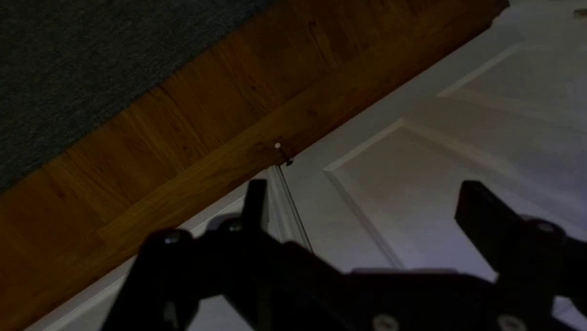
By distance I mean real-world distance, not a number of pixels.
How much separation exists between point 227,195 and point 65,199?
0.48 m

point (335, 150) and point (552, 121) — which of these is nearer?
point (552, 121)

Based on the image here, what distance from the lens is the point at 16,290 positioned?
44.70 inches

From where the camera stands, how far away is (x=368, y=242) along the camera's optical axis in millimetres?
602

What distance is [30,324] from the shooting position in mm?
1180

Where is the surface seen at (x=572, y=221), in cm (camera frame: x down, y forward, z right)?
(6.8, 42.5, 34.0)

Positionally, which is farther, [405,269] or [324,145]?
[324,145]

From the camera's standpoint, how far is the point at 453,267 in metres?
0.47

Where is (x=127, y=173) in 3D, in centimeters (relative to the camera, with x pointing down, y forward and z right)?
(2.5, 108.0, -50.3)

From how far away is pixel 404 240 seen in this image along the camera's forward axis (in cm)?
56.1

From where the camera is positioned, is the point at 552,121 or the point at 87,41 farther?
the point at 87,41

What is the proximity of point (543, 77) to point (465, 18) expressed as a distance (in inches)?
18.51

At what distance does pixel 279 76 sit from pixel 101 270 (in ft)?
2.79

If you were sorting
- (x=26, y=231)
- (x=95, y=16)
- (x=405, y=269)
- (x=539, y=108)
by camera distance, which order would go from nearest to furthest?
(x=405, y=269)
(x=539, y=108)
(x=95, y=16)
(x=26, y=231)

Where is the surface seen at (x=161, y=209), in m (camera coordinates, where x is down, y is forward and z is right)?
(0.140, 1.137, -0.422)

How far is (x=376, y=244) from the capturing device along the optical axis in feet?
1.94

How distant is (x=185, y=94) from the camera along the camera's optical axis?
1.03 metres

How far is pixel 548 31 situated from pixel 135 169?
1.20 metres

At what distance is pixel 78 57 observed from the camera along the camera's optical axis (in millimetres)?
948

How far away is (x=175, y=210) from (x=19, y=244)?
46.9 cm

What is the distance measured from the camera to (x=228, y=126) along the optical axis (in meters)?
1.09

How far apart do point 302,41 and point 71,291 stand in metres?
1.09

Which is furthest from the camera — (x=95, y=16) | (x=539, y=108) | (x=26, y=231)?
(x=26, y=231)
